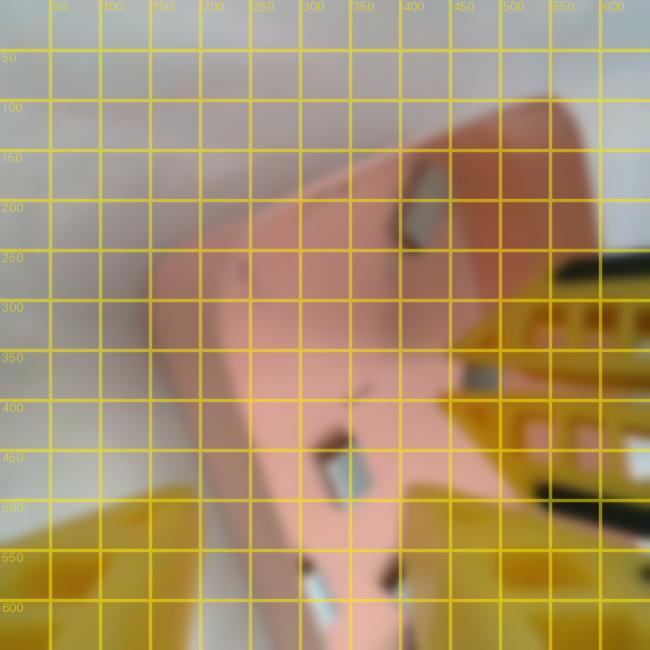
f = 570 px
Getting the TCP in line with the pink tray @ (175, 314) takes 24 millimetres left and 22 millimetres up.
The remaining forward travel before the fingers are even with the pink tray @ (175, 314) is 28 millimetres.
